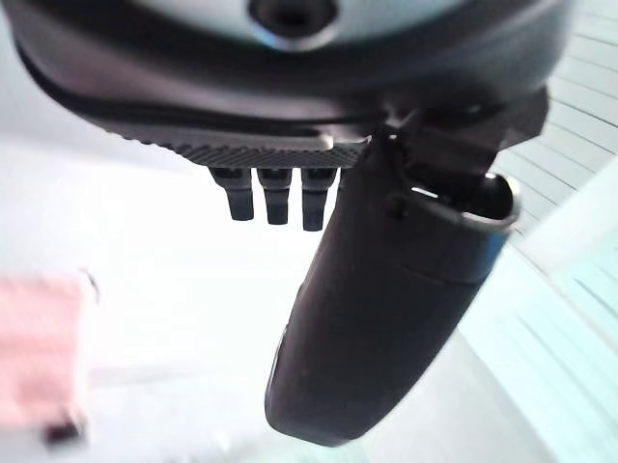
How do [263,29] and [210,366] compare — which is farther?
[210,366]

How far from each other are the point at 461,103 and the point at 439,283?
0.03 metres

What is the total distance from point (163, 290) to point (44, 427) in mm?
377

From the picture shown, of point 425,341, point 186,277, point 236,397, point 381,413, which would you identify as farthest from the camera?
point 186,277

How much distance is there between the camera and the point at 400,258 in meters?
0.06

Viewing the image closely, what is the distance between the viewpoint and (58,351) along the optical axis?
530 mm

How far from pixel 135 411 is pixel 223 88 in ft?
2.35

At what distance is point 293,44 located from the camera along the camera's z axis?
45 mm

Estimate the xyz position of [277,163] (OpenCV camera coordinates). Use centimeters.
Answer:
(-0.8, -2.0, 7.5)

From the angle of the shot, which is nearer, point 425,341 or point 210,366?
point 425,341

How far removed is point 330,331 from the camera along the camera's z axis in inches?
3.08

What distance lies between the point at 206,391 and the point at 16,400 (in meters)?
0.33

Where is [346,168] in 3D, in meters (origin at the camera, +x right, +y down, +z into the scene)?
(0.009, -0.019, 0.075)

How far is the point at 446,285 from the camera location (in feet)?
0.20

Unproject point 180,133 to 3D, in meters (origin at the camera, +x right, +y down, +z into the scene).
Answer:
(-0.027, -0.023, 0.062)

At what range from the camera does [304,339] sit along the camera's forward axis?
8.5cm

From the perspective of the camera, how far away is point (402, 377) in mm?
80

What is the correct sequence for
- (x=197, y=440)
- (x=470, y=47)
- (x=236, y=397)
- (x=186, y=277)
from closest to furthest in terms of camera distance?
(x=470, y=47) < (x=197, y=440) < (x=236, y=397) < (x=186, y=277)

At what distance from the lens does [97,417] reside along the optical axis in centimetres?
53.3

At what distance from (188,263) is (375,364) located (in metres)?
0.96

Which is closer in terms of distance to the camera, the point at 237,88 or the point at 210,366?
the point at 237,88

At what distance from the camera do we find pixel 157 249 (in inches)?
36.45
